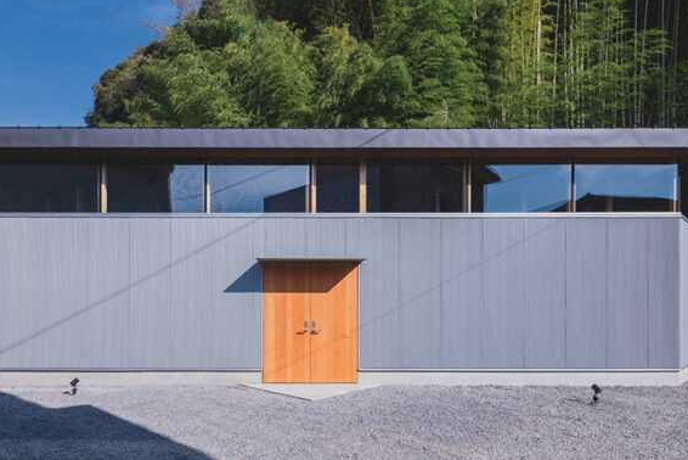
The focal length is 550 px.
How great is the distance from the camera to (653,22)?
555 inches

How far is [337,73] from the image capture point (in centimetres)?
1135

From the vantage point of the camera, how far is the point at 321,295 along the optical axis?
742 centimetres

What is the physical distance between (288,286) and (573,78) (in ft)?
27.2

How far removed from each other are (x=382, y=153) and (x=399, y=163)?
0.31 meters

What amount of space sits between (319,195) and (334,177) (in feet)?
1.07

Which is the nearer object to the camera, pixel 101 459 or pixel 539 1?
pixel 101 459

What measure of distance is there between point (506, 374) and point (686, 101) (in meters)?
8.58

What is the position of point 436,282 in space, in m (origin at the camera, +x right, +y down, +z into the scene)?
(1.22, 0.69, 7.45)

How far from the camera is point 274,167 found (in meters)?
7.38

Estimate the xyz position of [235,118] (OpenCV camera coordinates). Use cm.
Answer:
(-228, -233, 1138)

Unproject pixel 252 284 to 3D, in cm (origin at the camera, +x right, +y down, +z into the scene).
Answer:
(-122, 71, 732)

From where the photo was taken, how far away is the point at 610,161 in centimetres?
756

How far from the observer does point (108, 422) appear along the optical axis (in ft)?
18.2

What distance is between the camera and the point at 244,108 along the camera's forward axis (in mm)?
11863

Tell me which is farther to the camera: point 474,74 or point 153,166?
point 474,74

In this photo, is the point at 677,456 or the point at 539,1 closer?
the point at 677,456

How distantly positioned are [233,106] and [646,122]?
9001 millimetres

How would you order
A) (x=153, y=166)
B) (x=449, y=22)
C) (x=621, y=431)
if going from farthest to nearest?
(x=449, y=22), (x=153, y=166), (x=621, y=431)

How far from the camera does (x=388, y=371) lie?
739 cm

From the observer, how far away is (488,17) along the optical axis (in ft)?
39.3

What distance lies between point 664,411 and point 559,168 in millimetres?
3099

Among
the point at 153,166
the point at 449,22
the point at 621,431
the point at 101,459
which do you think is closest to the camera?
the point at 101,459
